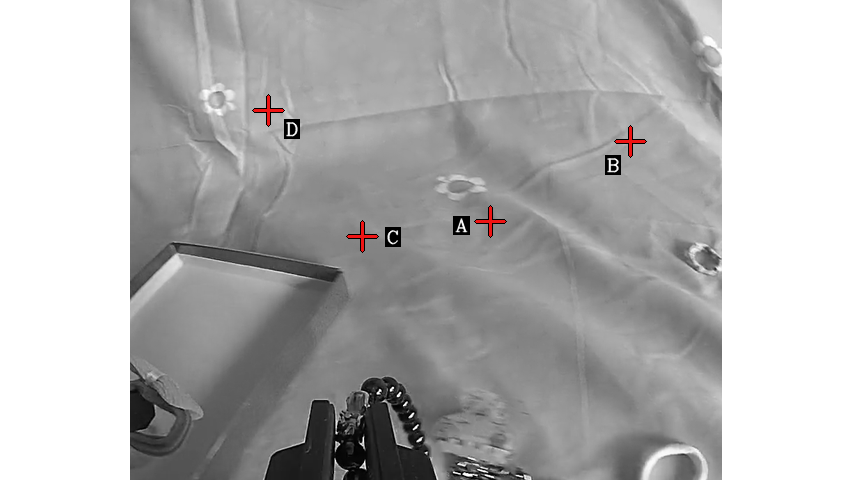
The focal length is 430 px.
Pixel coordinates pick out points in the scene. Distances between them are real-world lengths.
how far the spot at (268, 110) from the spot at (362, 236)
25.1 cm
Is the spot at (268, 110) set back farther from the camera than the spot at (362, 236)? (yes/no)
yes
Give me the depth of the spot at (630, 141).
38.4 cm
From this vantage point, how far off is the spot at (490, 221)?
34.7 cm
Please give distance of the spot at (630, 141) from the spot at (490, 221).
17.8 cm
